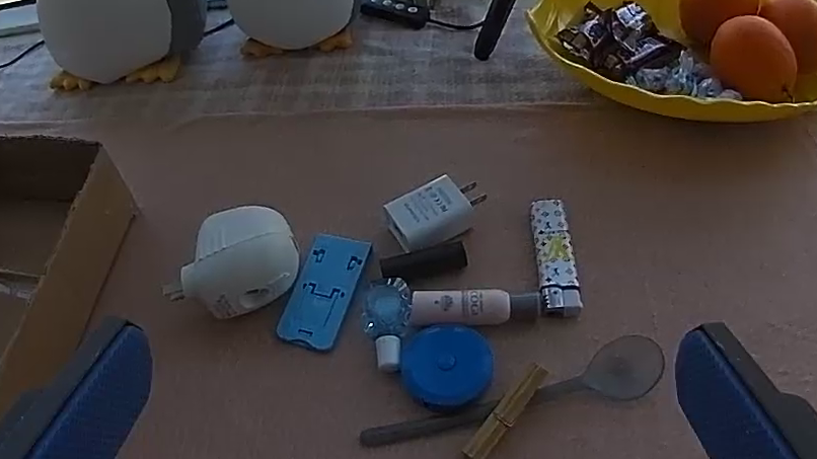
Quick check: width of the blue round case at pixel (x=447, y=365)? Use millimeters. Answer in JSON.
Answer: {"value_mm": 50}
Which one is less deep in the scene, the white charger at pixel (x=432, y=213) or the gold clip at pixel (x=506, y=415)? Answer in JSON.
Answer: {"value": "gold clip"}
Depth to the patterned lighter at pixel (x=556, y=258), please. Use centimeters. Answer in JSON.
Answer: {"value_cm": 36.1}
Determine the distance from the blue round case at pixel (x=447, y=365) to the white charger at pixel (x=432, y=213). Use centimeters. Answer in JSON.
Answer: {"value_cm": 9.9}
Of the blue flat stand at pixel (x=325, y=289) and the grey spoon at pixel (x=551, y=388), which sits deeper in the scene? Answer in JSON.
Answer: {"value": "blue flat stand"}
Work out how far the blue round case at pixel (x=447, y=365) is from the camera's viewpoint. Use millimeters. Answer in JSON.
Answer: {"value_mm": 317}
